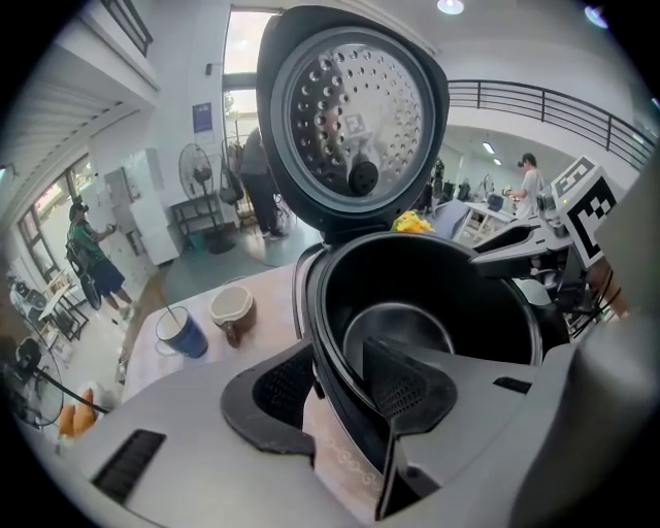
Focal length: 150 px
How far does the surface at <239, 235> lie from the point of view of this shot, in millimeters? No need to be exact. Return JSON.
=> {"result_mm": 2308}
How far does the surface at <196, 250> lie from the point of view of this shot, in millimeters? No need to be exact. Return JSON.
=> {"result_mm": 1920}
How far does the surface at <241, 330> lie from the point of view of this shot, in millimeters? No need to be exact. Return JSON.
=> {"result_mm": 273}
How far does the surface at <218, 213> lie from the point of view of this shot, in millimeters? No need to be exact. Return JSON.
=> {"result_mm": 2264}
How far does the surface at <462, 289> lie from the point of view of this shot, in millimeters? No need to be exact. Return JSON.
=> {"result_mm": 186}
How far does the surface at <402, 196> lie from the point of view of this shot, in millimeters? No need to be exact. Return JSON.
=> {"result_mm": 228}
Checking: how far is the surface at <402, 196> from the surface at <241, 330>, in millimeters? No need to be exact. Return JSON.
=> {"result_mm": 387}
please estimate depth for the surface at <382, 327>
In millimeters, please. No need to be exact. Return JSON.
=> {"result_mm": 166}
